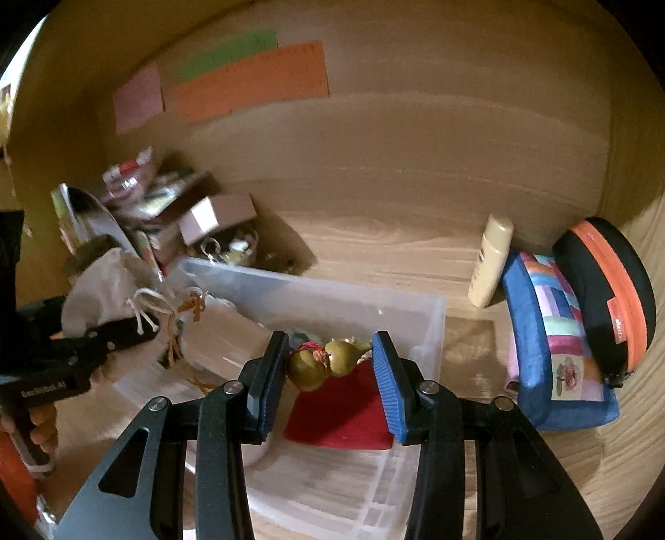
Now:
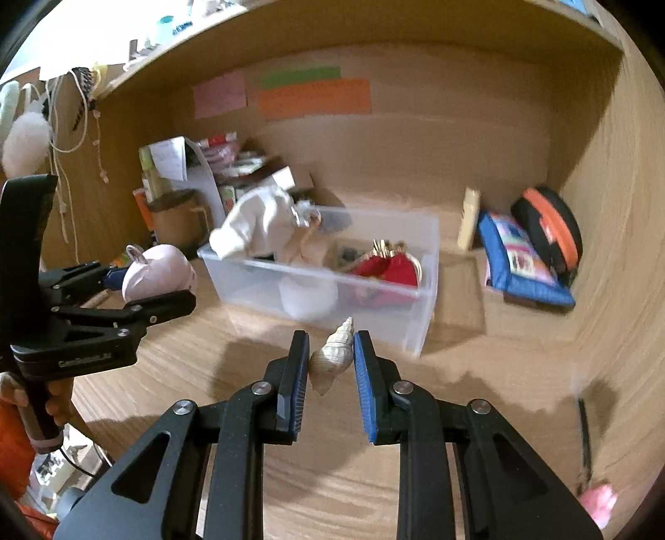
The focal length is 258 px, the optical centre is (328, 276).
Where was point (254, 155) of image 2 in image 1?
[173, 179]
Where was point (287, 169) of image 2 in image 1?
[207, 201]
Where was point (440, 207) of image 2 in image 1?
[447, 240]
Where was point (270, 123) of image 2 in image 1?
[193, 128]
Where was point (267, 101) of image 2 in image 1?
[186, 99]
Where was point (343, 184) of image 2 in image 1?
[298, 208]
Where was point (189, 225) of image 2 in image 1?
hidden
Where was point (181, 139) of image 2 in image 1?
[66, 187]
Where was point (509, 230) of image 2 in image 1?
[555, 300]
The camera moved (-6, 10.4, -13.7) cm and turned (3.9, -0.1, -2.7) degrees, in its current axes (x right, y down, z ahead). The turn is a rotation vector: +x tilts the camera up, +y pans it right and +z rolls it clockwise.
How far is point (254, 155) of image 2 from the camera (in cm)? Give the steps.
Same point in image 1: (173, 179)
Lens distortion: too large to triangulate
Estimated depth ≈ 42.6 cm
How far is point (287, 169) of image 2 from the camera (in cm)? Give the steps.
Same point in image 1: (207, 201)
Lens distortion: too large to triangulate
Estimated depth ≈ 39.2 cm
